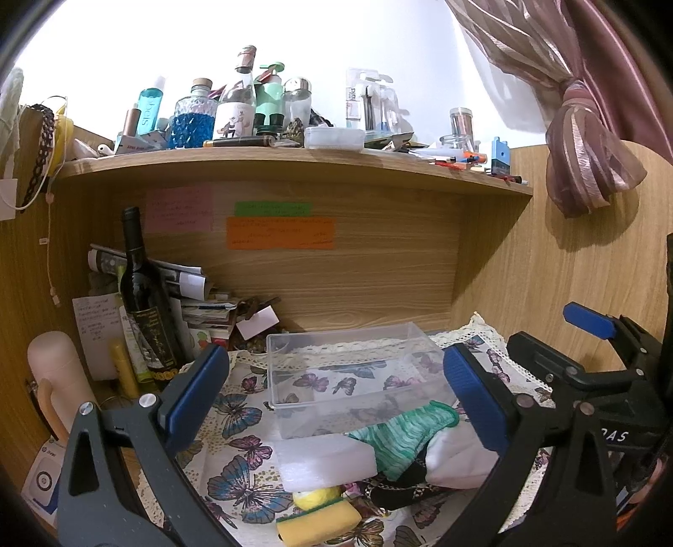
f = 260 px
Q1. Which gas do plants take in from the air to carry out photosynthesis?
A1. Carbon dioxide

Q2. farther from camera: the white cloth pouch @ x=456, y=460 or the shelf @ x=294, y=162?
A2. shelf

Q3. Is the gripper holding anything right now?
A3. No, the blue-padded jaws are open and nothing is gripped between them.

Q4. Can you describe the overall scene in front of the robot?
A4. The view shows a wooden nook with a curved shelf crowded with bottles and small items, and a pinkish curtain tied back at the upper right. Below, a cloth printed with butterflies holds a clear plastic container, a sponge and some bunched fabric. A dark bottle and stacks of papers stand on the left, and black gripper arms with blue pads reach in from the edges.

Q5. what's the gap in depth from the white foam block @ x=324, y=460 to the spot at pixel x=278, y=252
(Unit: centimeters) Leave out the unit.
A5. 32.6

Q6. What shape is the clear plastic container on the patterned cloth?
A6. Rectangular, like an open box

